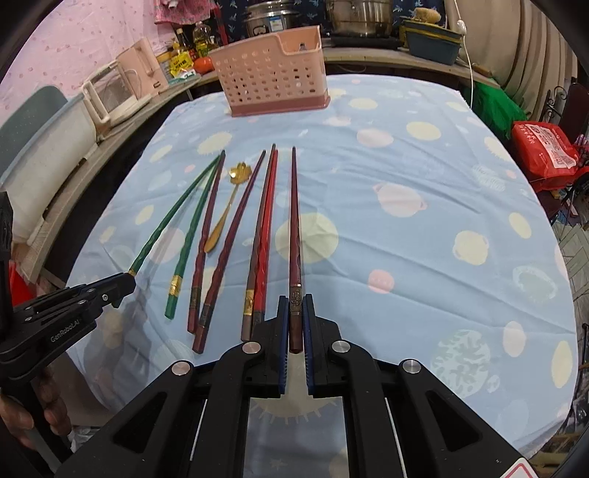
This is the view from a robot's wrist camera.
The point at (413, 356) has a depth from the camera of 123 mm.
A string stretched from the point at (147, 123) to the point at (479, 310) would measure 849 mm.
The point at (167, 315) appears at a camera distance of 168 mm.
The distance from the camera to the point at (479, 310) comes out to 125 mm.
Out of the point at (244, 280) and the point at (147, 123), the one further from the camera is the point at (147, 123).
